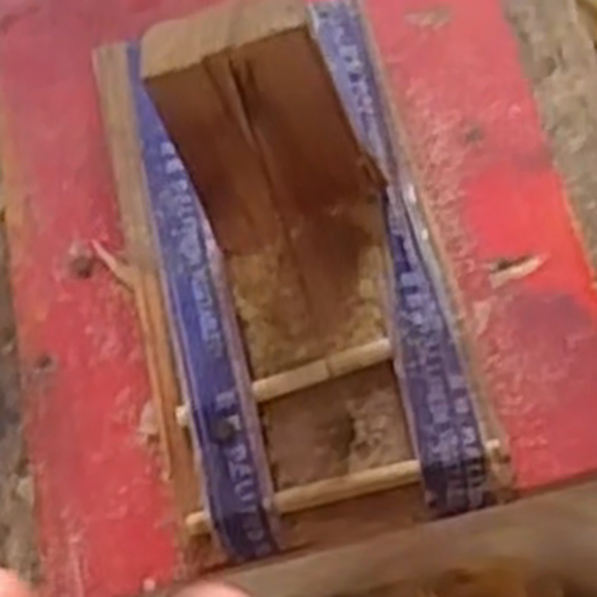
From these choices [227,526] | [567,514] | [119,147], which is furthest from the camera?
[567,514]

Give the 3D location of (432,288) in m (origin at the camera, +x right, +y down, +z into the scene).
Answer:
(0.037, -0.003, 0.331)

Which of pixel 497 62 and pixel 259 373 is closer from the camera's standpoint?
pixel 259 373

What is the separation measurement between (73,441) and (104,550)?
32 mm

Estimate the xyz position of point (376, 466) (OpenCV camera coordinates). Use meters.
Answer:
(0.020, 0.043, 0.320)

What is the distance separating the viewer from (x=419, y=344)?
0.324 metres

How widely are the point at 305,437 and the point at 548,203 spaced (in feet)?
0.342

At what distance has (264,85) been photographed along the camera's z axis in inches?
11.87

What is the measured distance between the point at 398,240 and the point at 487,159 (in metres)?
0.050

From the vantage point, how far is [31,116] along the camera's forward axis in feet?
1.293

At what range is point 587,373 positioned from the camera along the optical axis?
0.341 meters

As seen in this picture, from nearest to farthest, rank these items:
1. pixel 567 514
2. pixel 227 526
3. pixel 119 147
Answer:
pixel 227 526 → pixel 119 147 → pixel 567 514

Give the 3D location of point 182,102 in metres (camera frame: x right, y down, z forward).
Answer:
(-0.028, -0.048, 0.295)

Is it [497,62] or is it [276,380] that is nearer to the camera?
[276,380]

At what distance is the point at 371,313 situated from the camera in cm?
33.4

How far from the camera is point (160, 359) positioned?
33.9 centimetres

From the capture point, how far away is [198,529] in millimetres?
316

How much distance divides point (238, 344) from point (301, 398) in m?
0.023

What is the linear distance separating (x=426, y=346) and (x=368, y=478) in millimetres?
37

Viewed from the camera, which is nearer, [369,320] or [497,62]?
[369,320]

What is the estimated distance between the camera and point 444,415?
317 millimetres

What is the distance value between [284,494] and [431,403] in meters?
0.044

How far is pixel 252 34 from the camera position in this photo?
290mm
